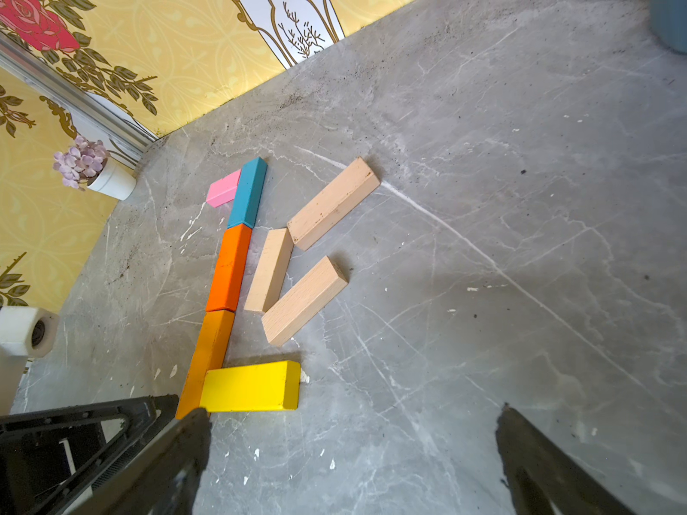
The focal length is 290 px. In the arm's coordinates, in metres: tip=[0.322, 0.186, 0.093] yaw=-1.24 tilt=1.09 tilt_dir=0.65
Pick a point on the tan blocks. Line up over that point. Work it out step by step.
Tan blocks: pixel (303, 302)
Going straight down, the gripper lands at: (429, 434)
Gap right in the image ≈ -0.081 m
Gap up in the image ≈ 0.083 m
Image right, in the arm's axes = (cos(yaw), sin(yaw)) = (cos(-1.24), sin(-1.24)) = (0.325, -0.946)
Image up, in the arm's axes = (-sin(yaw), cos(yaw)) = (0.946, 0.325)
Move = gap right × image right + gap up × image up = -0.081 × (0.325, -0.946) + 0.083 × (0.946, 0.325) = (0.052, 0.104) m
Goal = tip + move = (0.322, 0.186) + (0.052, 0.104) = (0.374, 0.290) m
Length of the move = √(0.052² + 0.104²) = 0.116 m
Lined up before the move (within 0.02 m)? 0.116 ≥ 0.02, so no
